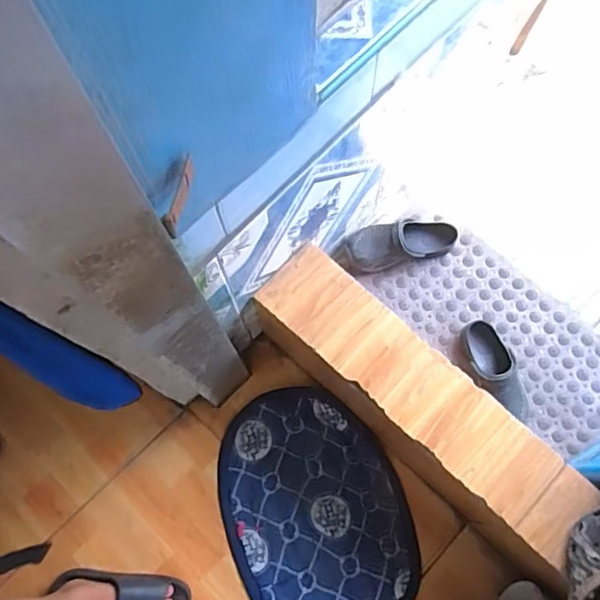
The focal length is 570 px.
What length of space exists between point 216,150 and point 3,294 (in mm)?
273

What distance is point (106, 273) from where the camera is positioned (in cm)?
55.1

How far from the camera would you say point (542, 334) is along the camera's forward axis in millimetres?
1344

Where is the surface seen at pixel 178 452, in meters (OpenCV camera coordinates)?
(-0.274, 0.355, 1.289)

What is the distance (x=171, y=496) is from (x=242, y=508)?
162mm

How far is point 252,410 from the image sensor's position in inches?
51.00

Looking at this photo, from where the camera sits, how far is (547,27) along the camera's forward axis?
1644mm

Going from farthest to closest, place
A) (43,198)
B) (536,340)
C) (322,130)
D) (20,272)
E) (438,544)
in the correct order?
(536,340) > (438,544) > (322,130) > (20,272) > (43,198)

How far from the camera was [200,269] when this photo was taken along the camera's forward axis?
83.9 cm

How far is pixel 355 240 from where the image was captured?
132.8cm

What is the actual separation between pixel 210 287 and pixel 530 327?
2.704 ft

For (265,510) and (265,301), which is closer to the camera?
(265,301)

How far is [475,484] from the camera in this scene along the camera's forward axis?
981 millimetres

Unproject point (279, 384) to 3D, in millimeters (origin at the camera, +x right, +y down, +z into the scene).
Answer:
(-47, 208, 1343)

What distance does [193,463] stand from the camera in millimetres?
1276

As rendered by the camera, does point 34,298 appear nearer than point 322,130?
Yes

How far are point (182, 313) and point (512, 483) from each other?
2.127ft

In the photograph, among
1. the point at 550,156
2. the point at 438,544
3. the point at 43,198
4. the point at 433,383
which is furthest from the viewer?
the point at 550,156

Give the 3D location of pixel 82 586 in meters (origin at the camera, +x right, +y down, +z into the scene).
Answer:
(-0.437, 0.583, 1.127)

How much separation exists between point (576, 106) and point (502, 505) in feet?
3.829

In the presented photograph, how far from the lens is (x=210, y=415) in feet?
4.285

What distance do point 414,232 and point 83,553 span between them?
40.96 inches

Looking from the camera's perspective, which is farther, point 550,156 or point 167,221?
point 550,156
